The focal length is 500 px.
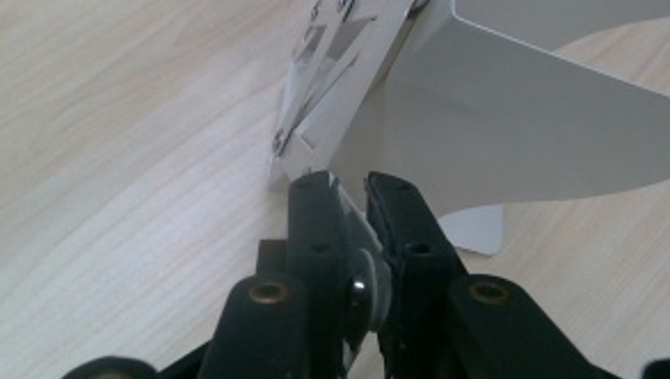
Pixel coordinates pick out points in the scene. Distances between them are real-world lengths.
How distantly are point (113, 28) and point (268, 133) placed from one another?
0.351ft

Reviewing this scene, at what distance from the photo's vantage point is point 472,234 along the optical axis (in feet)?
0.927

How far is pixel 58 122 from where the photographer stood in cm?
25.2

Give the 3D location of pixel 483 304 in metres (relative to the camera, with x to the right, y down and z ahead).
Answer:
(0.021, 0.016, 0.073)

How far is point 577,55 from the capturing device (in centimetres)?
32.9

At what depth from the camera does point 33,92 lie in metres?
0.253

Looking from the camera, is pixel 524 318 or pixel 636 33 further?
pixel 636 33

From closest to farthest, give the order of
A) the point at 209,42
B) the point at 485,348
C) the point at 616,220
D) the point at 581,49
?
the point at 485,348 → the point at 209,42 → the point at 616,220 → the point at 581,49

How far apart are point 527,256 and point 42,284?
0.256 m

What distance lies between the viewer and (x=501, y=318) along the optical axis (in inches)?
2.74

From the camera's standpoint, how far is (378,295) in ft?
0.280

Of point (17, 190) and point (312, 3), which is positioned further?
point (312, 3)

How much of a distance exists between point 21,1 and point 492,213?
11.46 inches

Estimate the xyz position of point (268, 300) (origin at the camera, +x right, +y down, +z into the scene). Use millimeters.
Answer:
(-10, 16, 72)

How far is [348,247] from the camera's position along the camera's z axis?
88mm

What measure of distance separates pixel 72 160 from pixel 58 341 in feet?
0.295

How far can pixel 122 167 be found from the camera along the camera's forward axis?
0.253 metres

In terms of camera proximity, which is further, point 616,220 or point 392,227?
point 616,220

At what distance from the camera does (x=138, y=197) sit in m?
0.251

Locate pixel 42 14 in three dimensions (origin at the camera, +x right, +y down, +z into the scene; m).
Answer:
(-0.164, -0.098, 0.264)

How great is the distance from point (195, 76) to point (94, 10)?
7.0 cm

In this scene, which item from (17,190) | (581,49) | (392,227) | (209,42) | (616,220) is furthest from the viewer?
(581,49)

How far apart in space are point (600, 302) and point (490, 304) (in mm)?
255
